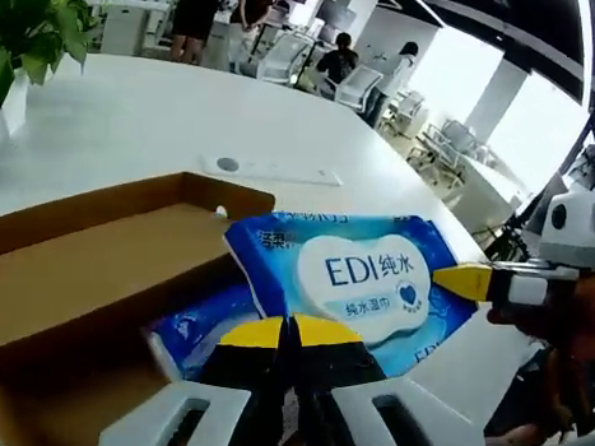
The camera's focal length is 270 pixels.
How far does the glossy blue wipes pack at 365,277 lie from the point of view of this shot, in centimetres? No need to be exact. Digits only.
16
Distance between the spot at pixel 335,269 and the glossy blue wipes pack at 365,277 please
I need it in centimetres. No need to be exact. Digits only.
2
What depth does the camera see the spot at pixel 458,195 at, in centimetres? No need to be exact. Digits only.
219
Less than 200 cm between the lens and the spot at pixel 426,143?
no
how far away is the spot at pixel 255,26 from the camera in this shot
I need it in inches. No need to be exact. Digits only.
86
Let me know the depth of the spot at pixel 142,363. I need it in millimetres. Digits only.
190
